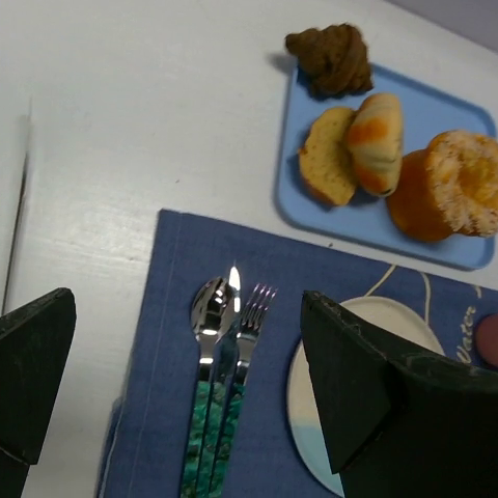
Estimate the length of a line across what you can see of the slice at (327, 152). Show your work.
Actual size: about 10.2 cm
Edges: (326, 111), (329, 204)
Size in pixels = sqrt((329 - 326)^2 + (204 - 111)^2) = 93 px
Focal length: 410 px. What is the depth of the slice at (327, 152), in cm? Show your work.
Depth = focal length * actual size / size in pixels = 410 * 10.2 / 93 = 45.0 cm
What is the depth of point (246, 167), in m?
0.43
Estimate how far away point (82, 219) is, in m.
0.37
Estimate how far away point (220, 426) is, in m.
0.38
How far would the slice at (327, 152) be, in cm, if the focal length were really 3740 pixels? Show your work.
Depth = focal length * actual size / size in pixels = 3740 * 10.2 / 93 = 410.2 cm
